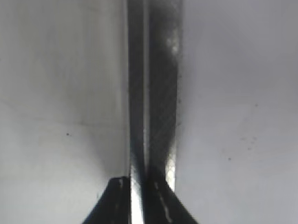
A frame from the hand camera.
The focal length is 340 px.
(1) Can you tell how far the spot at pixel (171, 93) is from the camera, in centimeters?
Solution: Close to 11.3 centimeters.
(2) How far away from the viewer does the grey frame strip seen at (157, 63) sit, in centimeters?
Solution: 10.9 centimeters from the camera.
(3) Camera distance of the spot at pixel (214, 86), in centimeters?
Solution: Maybe 11.4 centimeters.
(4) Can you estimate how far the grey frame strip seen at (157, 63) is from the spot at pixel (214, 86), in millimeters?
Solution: About 21 millimeters apart.
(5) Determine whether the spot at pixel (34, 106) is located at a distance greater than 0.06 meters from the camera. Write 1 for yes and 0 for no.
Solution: 1
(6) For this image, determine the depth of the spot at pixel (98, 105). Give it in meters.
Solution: I'd estimate 0.114 meters.
